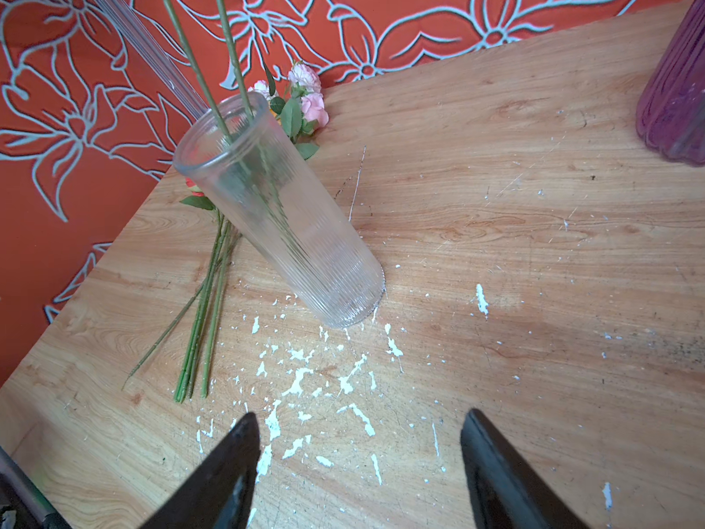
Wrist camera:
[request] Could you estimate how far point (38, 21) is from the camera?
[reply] Around 56.0 centimetres.
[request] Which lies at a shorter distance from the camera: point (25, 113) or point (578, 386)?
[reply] Point (578, 386).
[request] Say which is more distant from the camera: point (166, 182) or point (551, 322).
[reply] Point (166, 182).
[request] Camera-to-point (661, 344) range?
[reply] Around 20.0 centimetres.
